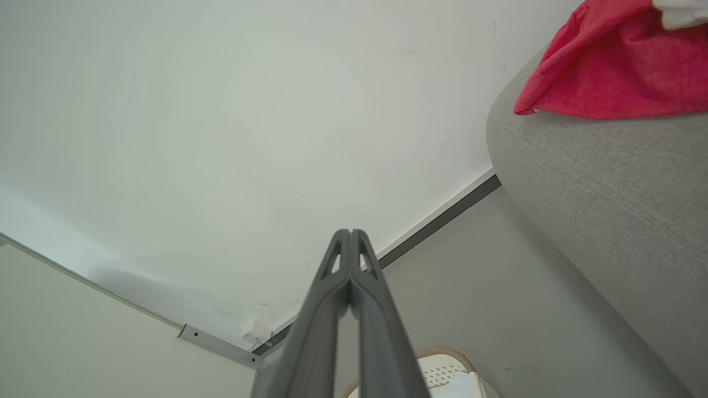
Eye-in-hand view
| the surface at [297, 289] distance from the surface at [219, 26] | 78.0 cm |
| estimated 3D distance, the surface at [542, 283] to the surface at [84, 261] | 135.2 cm |
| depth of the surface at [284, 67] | 57.8 cm |
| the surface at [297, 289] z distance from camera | 97.3 cm |
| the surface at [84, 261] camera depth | 89.7 cm |
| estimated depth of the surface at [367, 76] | 58.9 cm |
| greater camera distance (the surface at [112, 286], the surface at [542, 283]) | the surface at [112, 286] |
